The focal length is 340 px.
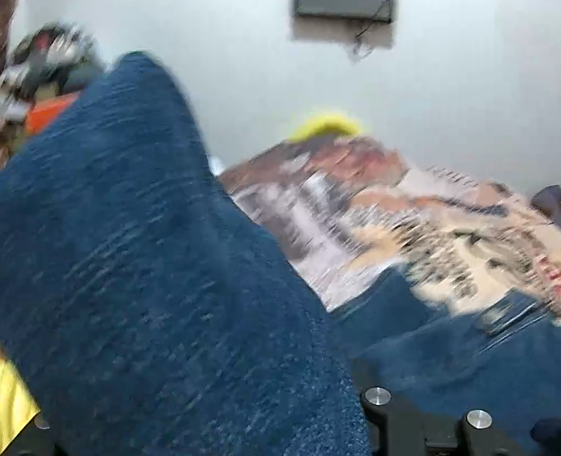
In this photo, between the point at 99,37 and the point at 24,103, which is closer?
the point at 24,103

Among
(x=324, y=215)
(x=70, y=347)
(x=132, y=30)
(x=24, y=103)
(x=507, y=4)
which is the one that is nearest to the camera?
(x=70, y=347)

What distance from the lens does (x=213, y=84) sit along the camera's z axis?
1.428 metres

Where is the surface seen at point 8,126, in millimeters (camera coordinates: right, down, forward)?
(-1198, -471, 1112)

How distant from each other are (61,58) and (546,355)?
1760 millimetres

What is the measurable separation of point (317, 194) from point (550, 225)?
51.3 centimetres

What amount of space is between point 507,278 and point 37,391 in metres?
0.433

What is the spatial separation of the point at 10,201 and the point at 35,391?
3.3cm

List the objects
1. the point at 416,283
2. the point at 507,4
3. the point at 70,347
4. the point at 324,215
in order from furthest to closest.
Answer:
the point at 507,4
the point at 324,215
the point at 416,283
the point at 70,347

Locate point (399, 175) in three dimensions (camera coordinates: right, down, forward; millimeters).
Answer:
(238, -106, 648)

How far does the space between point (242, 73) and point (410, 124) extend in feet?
2.492

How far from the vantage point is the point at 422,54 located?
120.8cm

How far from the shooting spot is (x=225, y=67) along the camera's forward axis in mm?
1383

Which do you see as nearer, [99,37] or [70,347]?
[70,347]

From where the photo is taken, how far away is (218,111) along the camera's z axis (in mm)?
1486

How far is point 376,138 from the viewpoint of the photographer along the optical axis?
1.426 m

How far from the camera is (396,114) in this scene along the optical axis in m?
1.359

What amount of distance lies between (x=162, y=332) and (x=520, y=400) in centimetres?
29.9

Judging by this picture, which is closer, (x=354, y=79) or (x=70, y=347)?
(x=70, y=347)

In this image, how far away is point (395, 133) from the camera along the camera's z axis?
1399 mm

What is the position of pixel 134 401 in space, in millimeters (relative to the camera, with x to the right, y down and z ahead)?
(-22, 26, 43)

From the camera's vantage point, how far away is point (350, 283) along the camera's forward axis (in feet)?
1.261

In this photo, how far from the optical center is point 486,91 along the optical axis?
1212 millimetres
